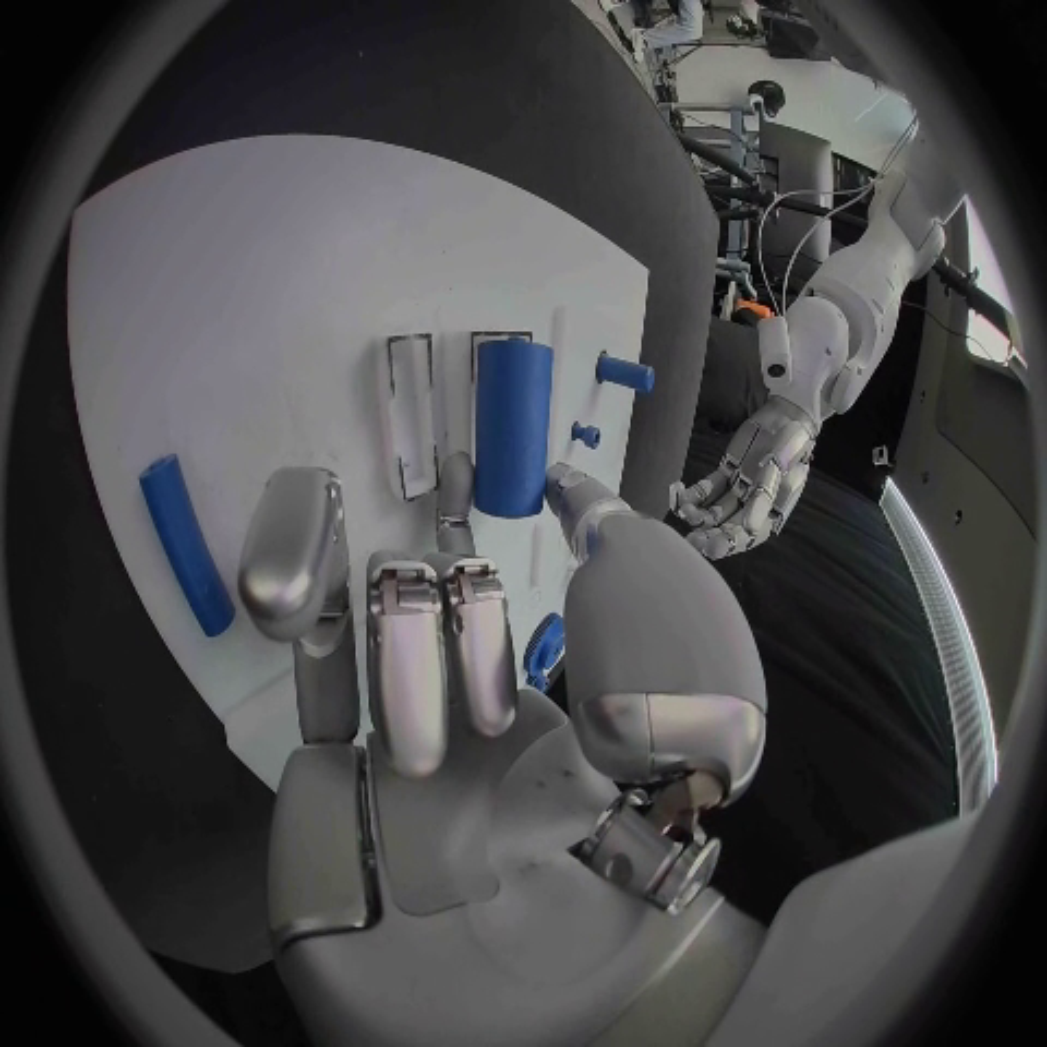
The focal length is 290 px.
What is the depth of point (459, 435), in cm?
13.2
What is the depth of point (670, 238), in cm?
26.8
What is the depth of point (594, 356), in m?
0.208
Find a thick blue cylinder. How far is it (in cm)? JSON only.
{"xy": [513, 376], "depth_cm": 11.2}
